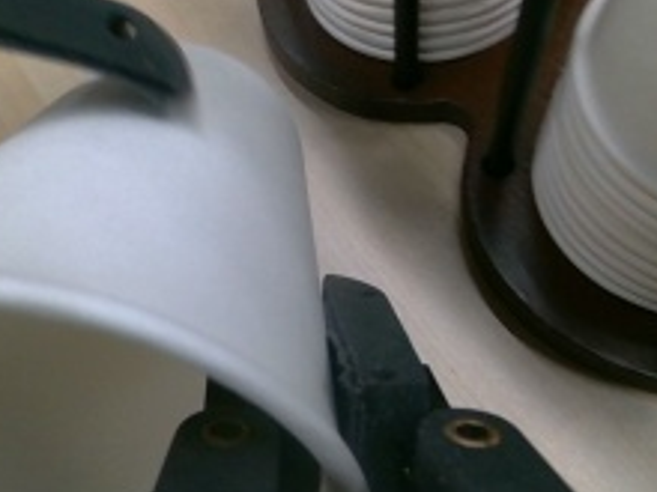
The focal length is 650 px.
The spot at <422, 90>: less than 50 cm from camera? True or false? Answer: True
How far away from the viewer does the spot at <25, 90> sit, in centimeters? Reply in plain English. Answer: The camera sees the spot at <25, 90> at a depth of 22.3 cm.
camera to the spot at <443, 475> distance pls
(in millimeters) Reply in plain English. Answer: In this image, the depth of the spot at <443, 475> is roughly 60 mm.
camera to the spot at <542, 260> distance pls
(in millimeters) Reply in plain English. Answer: From the lens, the spot at <542, 260> is about 168 mm away.
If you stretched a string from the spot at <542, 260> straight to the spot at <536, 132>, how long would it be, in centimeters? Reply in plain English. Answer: The segment joining the spot at <542, 260> and the spot at <536, 132> has a length of 3.6 cm.
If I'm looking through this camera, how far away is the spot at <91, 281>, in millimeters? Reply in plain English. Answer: Along the camera's viewing axis, the spot at <91, 281> is 54 mm out.
